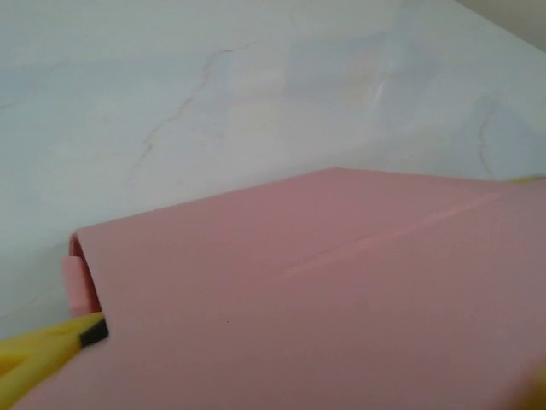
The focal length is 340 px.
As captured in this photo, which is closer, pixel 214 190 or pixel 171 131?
pixel 214 190

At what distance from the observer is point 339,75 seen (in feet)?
1.12

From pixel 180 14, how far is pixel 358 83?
21.6 centimetres

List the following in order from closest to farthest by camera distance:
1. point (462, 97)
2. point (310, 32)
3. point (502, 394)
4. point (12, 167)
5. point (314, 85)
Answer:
point (502, 394) → point (12, 167) → point (314, 85) → point (462, 97) → point (310, 32)

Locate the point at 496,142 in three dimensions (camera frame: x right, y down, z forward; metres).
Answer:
(0.205, -0.057, 0.305)

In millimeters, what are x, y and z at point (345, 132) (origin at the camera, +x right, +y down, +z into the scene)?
(61, -60, 280)

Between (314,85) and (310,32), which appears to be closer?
(314,85)

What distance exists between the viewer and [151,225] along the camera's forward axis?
0.18 metres

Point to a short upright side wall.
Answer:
(81,282)

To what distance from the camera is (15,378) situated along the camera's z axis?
61 mm

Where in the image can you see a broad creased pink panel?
[324, 291]

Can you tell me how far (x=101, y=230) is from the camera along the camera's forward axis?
7.10 inches

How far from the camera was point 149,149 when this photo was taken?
0.769ft

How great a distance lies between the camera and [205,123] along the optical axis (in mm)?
261

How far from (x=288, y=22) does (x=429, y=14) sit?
0.25m

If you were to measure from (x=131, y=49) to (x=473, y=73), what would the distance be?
1.240 ft

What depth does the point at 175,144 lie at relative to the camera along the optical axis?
24.1 cm

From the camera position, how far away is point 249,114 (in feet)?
0.91

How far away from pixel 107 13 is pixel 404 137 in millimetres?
331
